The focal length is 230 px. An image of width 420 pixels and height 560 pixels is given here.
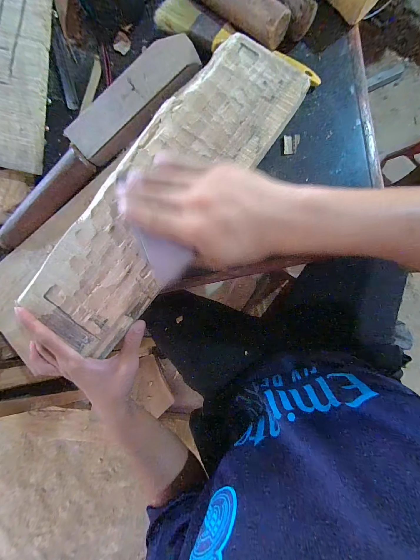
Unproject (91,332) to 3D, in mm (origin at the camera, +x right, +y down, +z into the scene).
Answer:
(-133, 59, 262)

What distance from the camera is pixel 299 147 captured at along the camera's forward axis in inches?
10.27

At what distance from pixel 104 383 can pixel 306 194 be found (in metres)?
0.289

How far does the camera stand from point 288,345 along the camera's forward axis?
0.510 m

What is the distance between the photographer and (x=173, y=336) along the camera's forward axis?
20.95 inches

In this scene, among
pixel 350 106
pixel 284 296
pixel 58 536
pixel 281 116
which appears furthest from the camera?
pixel 58 536

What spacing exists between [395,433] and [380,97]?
3.815 feet

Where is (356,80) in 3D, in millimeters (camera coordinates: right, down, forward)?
(156, -213, 250)

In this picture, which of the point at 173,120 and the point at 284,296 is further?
the point at 284,296

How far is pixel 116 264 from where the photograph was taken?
25.4cm

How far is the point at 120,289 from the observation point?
0.842ft

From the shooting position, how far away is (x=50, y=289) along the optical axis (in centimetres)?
25.9

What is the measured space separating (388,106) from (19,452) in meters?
2.162

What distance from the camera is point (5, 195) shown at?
281 millimetres

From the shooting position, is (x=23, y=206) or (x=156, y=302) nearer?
(x=23, y=206)

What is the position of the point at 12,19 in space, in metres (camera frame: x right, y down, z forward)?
(-0.198, -0.261, 0.234)

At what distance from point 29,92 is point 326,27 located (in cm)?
32.2

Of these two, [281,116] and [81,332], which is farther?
[81,332]

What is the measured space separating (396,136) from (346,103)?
95.0 cm

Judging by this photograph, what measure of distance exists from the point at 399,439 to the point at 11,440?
5.069 feet

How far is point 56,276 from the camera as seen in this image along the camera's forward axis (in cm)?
25.8

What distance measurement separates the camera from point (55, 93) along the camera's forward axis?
275mm

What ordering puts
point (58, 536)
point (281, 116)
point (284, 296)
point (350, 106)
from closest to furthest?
point (281, 116) < point (350, 106) < point (284, 296) < point (58, 536)
